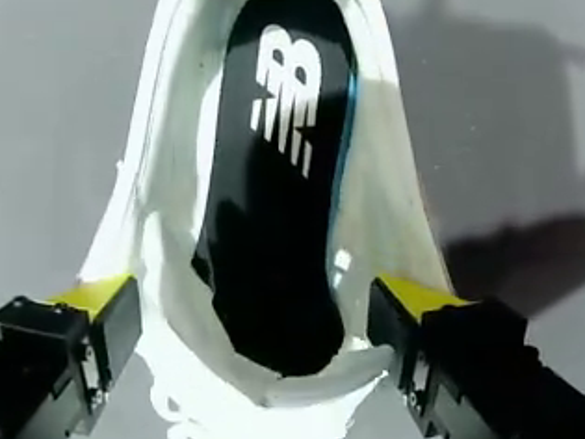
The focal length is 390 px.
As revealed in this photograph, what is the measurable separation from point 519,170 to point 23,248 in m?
0.317

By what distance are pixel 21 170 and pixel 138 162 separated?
0.498ft

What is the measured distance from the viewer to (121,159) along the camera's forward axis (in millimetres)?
204

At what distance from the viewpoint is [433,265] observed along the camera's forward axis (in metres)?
0.109

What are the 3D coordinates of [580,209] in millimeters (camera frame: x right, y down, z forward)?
(190, 5, 211)

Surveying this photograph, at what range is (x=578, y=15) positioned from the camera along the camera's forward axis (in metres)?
0.178

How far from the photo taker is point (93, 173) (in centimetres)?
20.6

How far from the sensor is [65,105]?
0.641 feet

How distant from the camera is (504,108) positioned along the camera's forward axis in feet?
0.639

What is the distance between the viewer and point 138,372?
9.51 inches

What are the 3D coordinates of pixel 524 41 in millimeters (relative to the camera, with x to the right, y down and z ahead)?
(139, -95, 184)

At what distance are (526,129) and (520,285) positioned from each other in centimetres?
9.9

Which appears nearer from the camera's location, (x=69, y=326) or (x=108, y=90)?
(x=69, y=326)

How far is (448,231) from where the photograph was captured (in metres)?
0.213

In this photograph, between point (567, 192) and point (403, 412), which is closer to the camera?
point (567, 192)

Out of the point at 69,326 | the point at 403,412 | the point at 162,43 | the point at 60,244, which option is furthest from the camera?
the point at 403,412

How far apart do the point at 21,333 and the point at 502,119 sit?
0.761 feet
